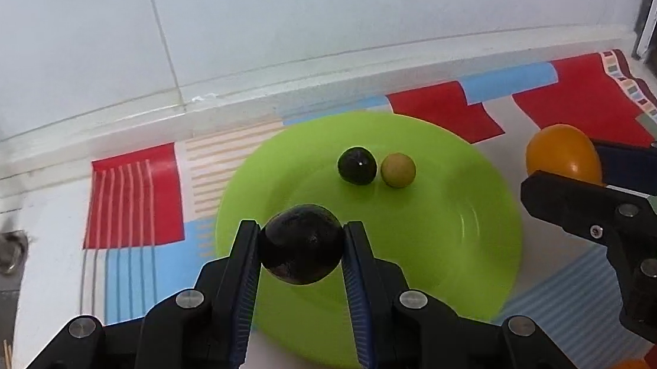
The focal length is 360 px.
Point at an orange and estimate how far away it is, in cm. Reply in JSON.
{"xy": [562, 150], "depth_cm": 10.9}
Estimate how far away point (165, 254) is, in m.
0.252
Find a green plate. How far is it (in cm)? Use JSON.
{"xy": [451, 228], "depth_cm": 24.3}
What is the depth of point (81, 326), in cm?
6.3
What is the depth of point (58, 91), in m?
0.273
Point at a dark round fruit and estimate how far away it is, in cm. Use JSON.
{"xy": [303, 241], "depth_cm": 10.5}
